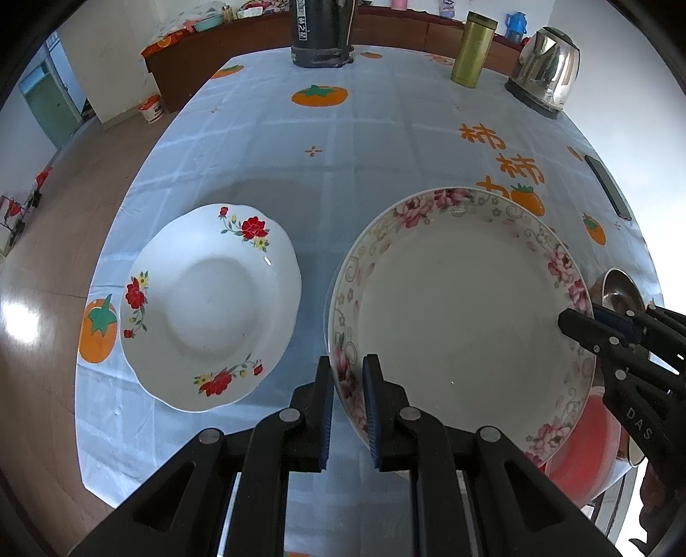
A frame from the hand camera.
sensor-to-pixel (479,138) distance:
30.2 centimeters.
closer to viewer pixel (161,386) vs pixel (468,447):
Pixel (468,447).
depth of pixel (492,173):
27.5 centimeters.
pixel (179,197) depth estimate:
25.7 centimeters.
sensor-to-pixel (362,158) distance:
27.3 centimeters.
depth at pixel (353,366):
12.8 centimeters.
